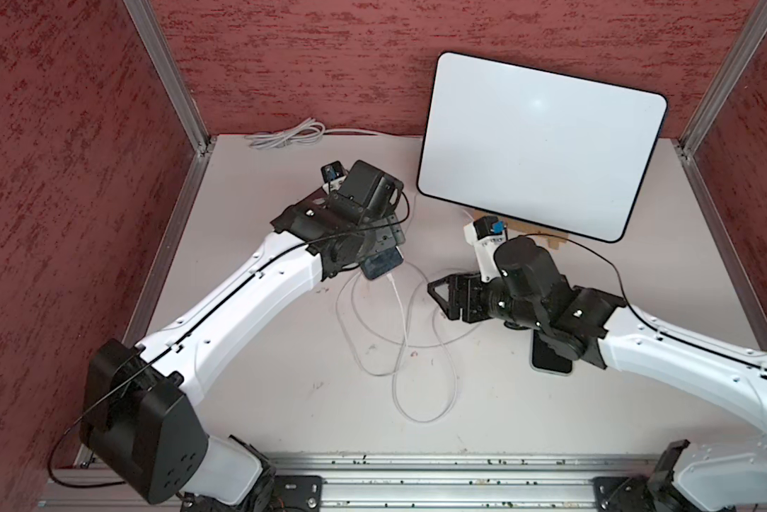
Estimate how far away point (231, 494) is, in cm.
60.9
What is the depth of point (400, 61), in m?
1.10
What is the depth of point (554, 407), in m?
0.85
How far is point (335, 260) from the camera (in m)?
0.57
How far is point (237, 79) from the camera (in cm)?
114.0
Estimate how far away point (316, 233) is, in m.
0.55
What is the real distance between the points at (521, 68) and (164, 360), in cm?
73.2
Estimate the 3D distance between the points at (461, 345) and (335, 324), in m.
0.23
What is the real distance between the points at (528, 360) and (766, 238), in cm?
54.1
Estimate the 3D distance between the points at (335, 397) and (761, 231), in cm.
87.8
